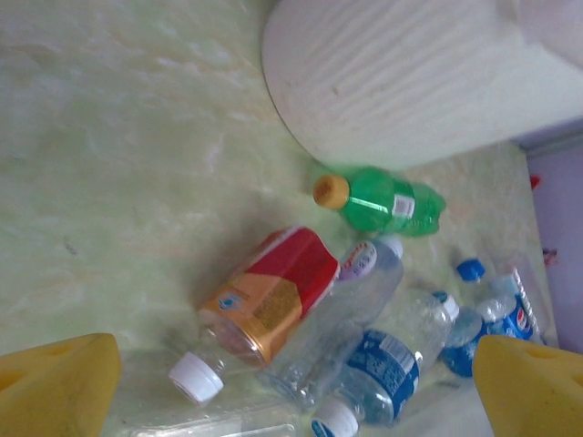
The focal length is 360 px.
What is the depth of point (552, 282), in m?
0.738
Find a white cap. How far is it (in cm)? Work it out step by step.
Pixel: (191, 375)
Endpoints: (178, 362), (212, 396)
Size in the image = sqrt((212 - 178)**2 + (396 - 362)**2) = 48 px
Real size ~ 2.8 cm
Distance from the camera = focal length * real size / size in the image = 360 * 2.8 / 48 = 21.0 cm
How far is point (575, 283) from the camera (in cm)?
70.9
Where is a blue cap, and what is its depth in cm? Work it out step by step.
Pixel: (470, 269)
Endpoints: (461, 276), (481, 264)
Size in the image = sqrt((481 - 461)**2 + (276 - 264)**2) = 23 px
Real size ~ 2.9 cm
Distance from the camera = focal length * real size / size in the image = 360 * 2.9 / 23 = 45.4 cm
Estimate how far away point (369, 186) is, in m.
0.327
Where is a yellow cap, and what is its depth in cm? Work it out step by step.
Pixel: (331, 188)
Endpoints: (313, 192), (349, 192)
Size in the image = 349 - 313 = 36 px
Real size ~ 3.2 cm
Distance from the camera = focal length * real size / size in the image = 360 * 3.2 / 36 = 32.0 cm
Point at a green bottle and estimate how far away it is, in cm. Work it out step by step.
Pixel: (377, 200)
Endpoints: (369, 230), (387, 172)
Size in the image = sqrt((387 - 369)**2 + (230 - 172)**2) = 61 px
Real size ~ 5.8 cm
Distance from the camera = focal length * real size / size in the image = 360 * 5.8 / 61 = 34.2 cm
